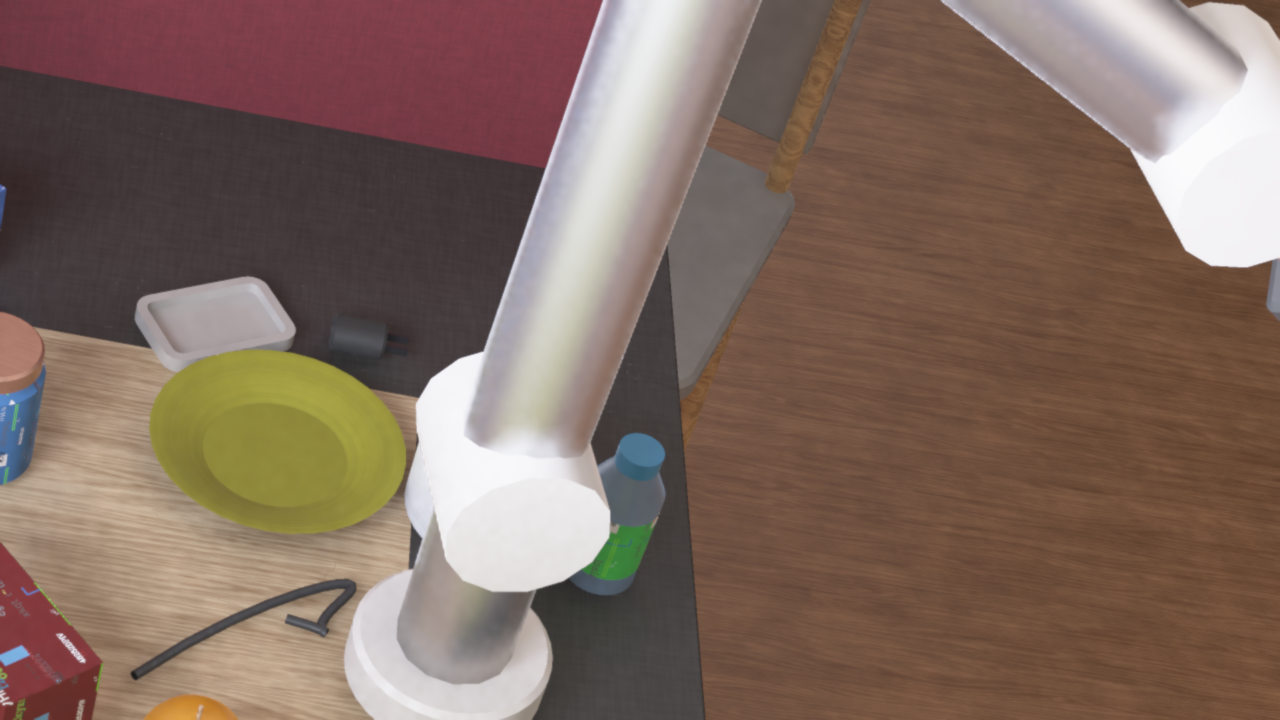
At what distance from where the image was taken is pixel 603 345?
1406mm

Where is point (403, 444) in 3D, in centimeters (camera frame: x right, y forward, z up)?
(-15.8, 174.5, -5.6)

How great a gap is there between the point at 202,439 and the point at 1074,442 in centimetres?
197.6

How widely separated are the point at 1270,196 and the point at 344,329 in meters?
0.706

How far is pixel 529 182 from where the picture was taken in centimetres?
202.2

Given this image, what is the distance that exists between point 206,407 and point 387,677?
0.875ft

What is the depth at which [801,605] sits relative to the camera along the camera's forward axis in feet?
10.253

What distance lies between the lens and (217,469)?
1702 mm

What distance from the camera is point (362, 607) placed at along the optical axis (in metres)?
1.607

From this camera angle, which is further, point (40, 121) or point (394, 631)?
point (40, 121)

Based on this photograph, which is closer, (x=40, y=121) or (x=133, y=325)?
(x=133, y=325)

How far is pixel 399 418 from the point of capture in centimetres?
178.9

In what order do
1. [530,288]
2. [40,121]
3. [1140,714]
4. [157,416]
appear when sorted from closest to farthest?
[530,288] → [157,416] → [40,121] → [1140,714]

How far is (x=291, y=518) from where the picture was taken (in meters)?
1.677

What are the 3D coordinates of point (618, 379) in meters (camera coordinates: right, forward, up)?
(-0.015, 1.881, -0.014)

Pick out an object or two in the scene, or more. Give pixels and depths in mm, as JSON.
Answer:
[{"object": "bottle", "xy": [628, 514], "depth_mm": 1669}]

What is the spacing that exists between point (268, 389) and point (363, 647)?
252 mm

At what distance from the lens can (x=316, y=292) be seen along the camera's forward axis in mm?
1862
